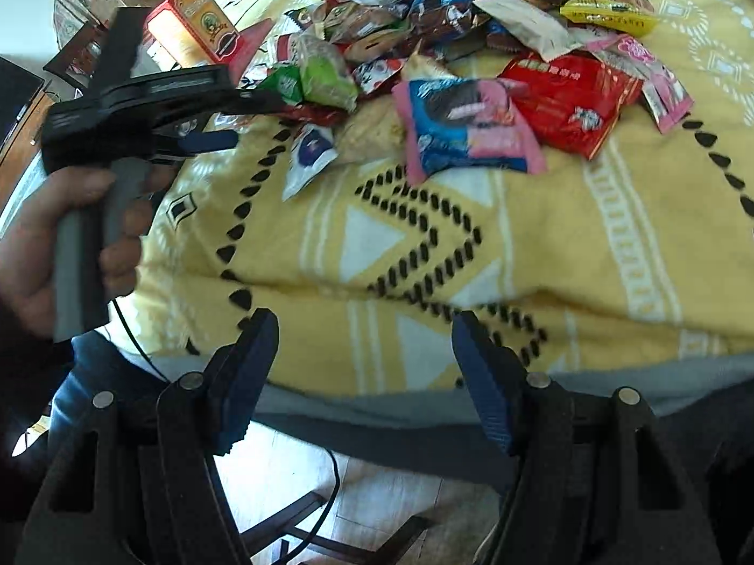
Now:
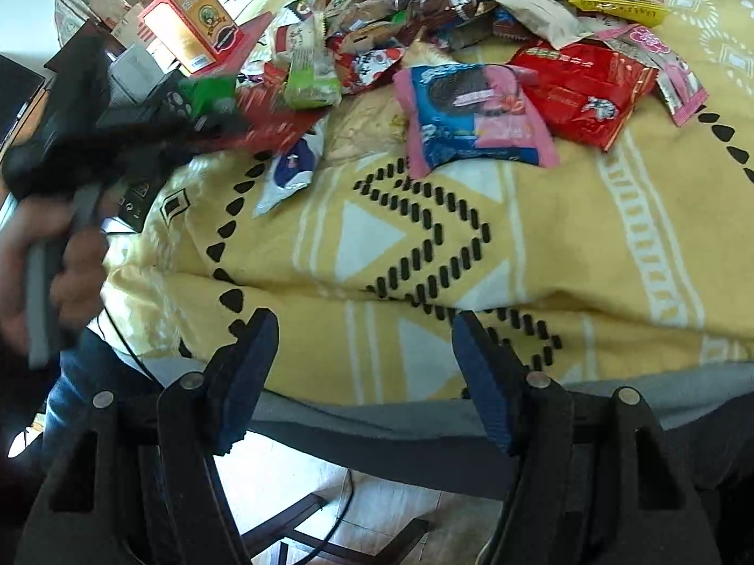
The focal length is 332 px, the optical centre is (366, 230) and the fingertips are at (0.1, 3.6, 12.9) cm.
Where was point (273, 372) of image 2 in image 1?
[274, 370]
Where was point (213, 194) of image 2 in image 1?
[219, 198]
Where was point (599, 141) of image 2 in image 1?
[584, 150]
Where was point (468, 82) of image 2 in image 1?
[461, 96]
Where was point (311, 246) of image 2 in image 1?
[317, 248]
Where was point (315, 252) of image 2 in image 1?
[320, 254]
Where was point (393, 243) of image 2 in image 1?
[392, 245]
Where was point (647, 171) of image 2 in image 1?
[630, 177]
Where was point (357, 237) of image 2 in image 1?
[359, 240]
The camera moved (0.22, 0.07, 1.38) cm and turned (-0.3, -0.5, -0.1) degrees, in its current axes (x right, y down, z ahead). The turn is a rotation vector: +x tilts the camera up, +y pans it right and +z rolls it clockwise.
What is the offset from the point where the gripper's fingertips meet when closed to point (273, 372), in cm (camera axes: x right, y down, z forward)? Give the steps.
In image 1: (274, 370)
Lens distortion: too large to triangulate
Depth ≈ 16.2 cm
Right of the camera ≈ -5.0 cm
Down from the camera ≈ 7.7 cm
From the fingertips = (right, down, depth) − fingertips = (-5.0, 7.7, 16.2) − (0.1, 3.6, 12.9) = (-5.1, 4.1, 3.3) cm
Between the fingers? no
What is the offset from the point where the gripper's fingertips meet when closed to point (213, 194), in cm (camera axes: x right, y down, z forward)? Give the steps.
In image 1: (219, 198)
Lens distortion: small
Corrected for the turn = (219, 198) rotated by (0.3, 0.5, 0.1) degrees = (222, 196)
Parallax in x = 222 − 213 = 9 px, too small to triangulate
Depth ≈ 24.3 cm
Right of the camera ≈ -12.2 cm
Down from the camera ≈ -2.9 cm
From the fingertips = (right, down, depth) − fingertips = (-12.2, -2.9, 24.3) − (0.1, 3.6, 12.9) = (-12.3, -6.5, 11.4) cm
Between the fingers? no
